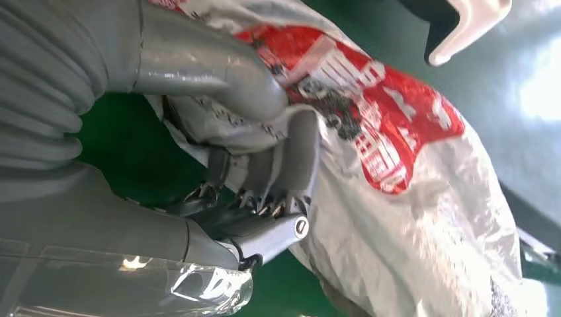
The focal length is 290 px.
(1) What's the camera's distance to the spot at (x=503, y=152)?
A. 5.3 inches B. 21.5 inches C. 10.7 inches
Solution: C
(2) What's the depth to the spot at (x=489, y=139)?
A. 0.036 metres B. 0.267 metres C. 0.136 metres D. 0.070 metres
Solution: B
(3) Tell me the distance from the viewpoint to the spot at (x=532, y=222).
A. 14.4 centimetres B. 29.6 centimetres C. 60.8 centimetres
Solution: B
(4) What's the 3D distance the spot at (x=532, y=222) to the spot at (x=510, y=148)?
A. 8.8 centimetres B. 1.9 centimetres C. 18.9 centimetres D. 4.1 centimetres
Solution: A
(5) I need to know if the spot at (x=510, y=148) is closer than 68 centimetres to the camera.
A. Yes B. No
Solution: A
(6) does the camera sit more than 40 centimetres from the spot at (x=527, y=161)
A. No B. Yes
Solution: A
